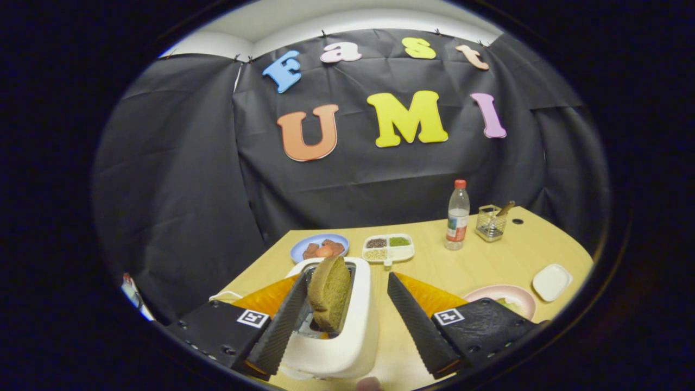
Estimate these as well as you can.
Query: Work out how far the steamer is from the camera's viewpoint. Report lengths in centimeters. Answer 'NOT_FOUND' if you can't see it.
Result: NOT_FOUND
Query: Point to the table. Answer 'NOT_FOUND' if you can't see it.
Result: (x=478, y=260)
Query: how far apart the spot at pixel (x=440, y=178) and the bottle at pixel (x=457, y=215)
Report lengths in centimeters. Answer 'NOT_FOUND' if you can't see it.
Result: 39.7 cm
